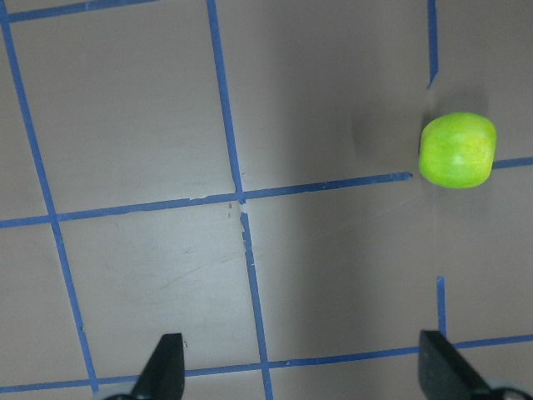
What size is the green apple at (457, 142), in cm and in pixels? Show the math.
True size ≈ 7.8 cm
Endpoints: (457, 112), (457, 187)
Apparent size = 187 - 112 = 75 px
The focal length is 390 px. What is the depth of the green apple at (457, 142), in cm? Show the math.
Depth = focal length · true size / apparent size = 390 · 7.8 / 75 = 40.6 cm
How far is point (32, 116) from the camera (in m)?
0.458
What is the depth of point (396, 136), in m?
0.457
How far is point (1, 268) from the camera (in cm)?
50.0
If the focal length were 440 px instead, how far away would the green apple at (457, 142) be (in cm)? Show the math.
Depth = focal length · true size / apparent size = 440 · 7.8 / 75 = 45.8 cm
